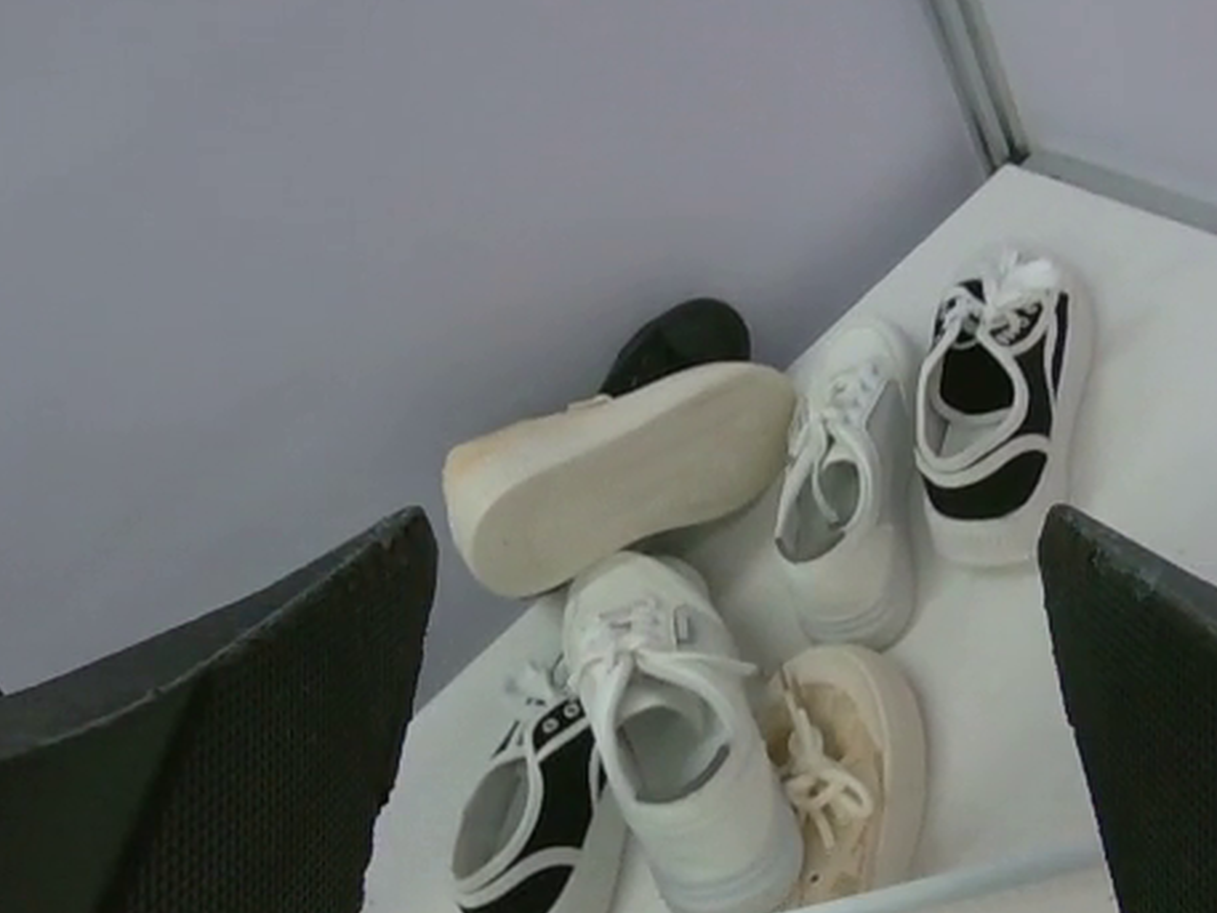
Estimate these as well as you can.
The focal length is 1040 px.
Q: Moving the white sneaker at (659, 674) horizontally to reach the beige shoe at (842, 722): right or left?
A: Right.
Q: Tell me whether the white sneaker has to head closer to the camera or farther from the camera to reach the black shoe at (701, 334).
A: Farther.
Q: Versus the beige shoe at (842, 722), is the white shoe at (552, 493) further right or further left in the image?
A: Left.
Q: Ignoring horizontal offset, is the white shoe at (552, 493) down or up from the black shoe at (701, 334) in the frame?
A: Down.
Q: Check this for me: is the white shoe at (552, 493) wider than 40 mm? Return a boolean.
A: True
Q: From the white shoe at (552, 493), is the white sneaker down or up in the frame?
A: Down.
